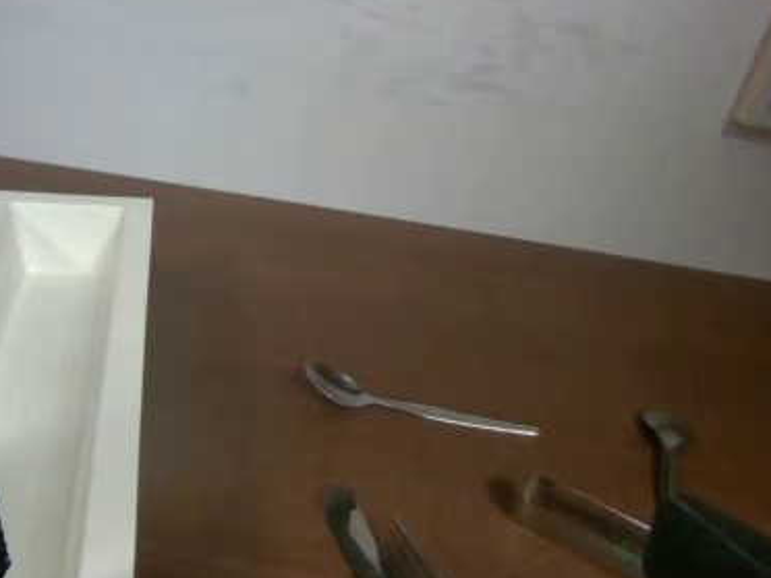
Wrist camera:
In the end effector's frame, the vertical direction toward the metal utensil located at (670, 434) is down.
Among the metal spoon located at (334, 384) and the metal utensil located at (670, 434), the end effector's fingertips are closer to the metal spoon.
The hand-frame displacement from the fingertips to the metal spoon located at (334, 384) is 0.8 cm to the right, 15.0 cm down and 26.2 cm forward.
